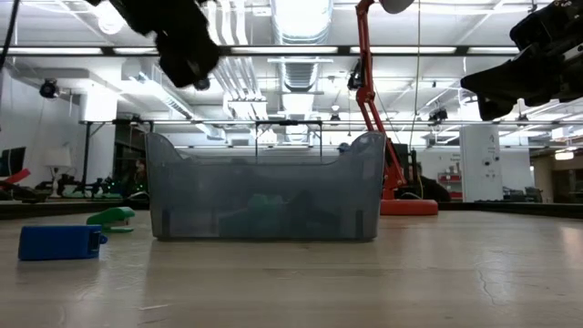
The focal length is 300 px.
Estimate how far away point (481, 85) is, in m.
0.357
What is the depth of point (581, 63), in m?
0.309
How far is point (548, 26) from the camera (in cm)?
34.9
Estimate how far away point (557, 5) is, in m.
0.340
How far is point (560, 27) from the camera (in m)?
0.342
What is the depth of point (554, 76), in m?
0.329
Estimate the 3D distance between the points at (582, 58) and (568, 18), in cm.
5.9
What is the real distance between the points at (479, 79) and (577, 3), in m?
0.125
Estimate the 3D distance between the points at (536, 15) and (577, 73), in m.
0.083
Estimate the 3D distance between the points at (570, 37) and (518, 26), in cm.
5.8
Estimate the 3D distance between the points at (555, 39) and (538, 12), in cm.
3.8
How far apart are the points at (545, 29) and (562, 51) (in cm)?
4.9
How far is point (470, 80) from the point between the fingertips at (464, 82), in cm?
0.8
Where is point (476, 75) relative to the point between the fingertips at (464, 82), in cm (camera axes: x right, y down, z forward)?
1.1, -0.7, -0.8
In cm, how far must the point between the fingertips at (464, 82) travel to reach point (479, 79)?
1.6
